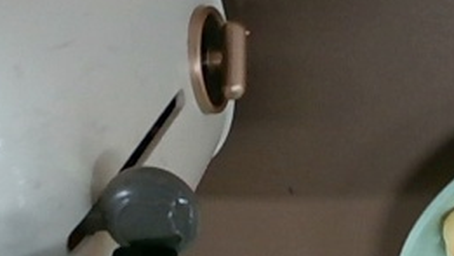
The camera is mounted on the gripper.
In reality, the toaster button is 2.4 cm wide.
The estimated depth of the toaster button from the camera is 15.3 cm.
